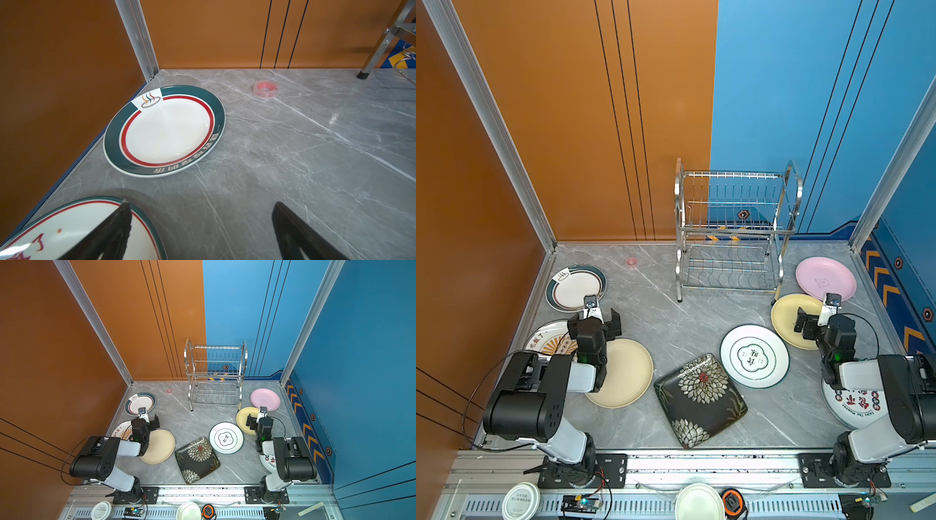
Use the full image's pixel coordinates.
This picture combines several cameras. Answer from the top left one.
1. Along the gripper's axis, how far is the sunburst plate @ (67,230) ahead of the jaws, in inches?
1.4 inches
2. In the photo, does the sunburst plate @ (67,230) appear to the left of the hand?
yes
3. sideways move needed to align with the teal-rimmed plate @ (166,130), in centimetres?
left: 6.1 centimetres
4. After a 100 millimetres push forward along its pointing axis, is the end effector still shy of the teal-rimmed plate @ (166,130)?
yes
